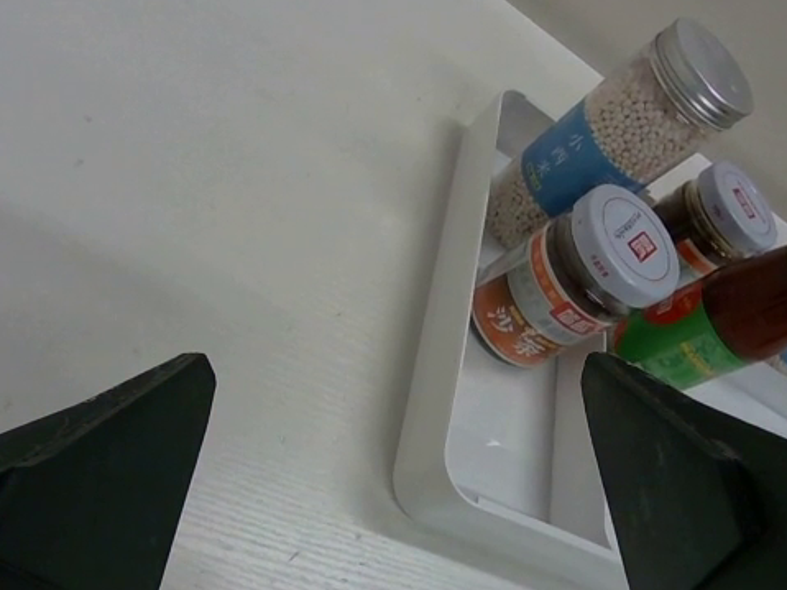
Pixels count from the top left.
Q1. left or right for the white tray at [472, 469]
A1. Right, judging by the image.

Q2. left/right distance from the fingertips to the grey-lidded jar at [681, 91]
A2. Looks like 12.7 centimetres to the right.

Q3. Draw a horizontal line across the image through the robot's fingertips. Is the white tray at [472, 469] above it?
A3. No.

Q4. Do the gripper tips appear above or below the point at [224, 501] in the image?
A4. The gripper tips appear above the point at [224, 501] in the image.

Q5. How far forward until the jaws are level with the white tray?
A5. 5.0 centimetres ahead.

